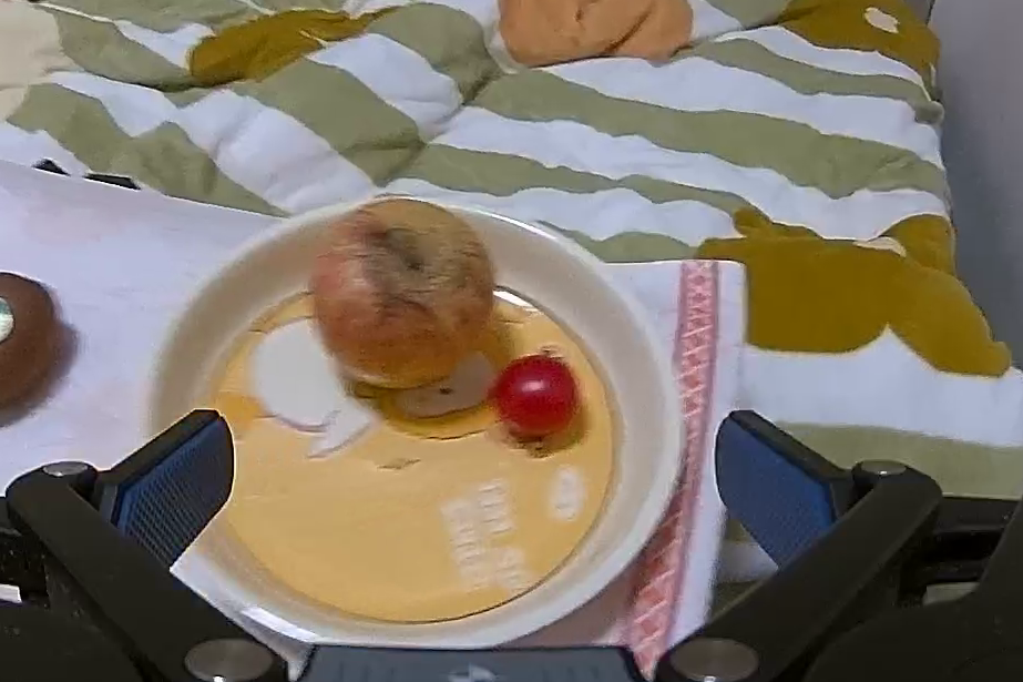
How wide must the gripper open to fit around the large apple? (in centimetres) Digits only.
6.7
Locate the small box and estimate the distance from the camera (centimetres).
no small box in view
Find the plate. Give the pixel, then the depth in centimetres.
(652,431), 29.2 centimeters
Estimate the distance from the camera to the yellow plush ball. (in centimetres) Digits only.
not in this picture
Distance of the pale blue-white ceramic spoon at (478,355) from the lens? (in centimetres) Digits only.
no pale blue-white ceramic spoon in this image
Does the small red fruit fit in 1.4 centimeters of space side to side? (Y/N)
N
